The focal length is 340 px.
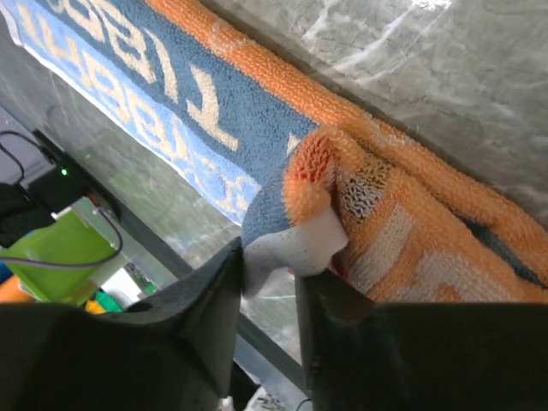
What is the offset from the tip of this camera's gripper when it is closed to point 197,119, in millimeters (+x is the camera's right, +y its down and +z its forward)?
(-35, -59, 13)

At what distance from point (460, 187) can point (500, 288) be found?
0.094 feet

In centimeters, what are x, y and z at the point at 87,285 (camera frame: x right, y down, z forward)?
(-72.0, 30.5, 124.5)

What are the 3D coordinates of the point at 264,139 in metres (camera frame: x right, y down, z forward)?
(-0.007, -0.026, 0.136)

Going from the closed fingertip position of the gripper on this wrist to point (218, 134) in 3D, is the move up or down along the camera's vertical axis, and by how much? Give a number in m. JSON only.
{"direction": "up", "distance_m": 0.051}

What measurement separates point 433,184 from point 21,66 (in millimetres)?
433

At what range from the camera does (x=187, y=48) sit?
12.7cm

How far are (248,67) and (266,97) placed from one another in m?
0.01

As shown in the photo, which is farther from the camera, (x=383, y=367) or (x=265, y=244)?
(x=265, y=244)

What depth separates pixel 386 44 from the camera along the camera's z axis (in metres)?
0.09

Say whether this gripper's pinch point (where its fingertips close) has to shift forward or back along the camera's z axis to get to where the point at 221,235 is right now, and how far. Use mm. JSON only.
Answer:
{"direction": "forward", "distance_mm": 136}

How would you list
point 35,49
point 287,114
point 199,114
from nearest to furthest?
point 287,114, point 199,114, point 35,49

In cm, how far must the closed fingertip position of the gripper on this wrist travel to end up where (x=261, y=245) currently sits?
4.2

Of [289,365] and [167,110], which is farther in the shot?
[289,365]

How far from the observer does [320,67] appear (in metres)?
0.11

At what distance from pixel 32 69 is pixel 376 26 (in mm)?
378

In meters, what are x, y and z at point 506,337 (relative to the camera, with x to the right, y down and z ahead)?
(0.021, 0.013, 0.032)

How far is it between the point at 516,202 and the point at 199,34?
11.5 cm

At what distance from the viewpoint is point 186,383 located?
0.217ft

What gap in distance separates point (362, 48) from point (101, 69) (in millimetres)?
171

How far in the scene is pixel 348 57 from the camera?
100 millimetres

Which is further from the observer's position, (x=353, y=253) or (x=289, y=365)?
(x=289, y=365)

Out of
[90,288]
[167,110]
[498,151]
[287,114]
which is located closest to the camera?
[498,151]

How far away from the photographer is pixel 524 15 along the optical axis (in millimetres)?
68

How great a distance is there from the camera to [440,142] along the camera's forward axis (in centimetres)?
9.8

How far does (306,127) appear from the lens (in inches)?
4.44

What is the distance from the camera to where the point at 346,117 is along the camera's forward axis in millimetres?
103
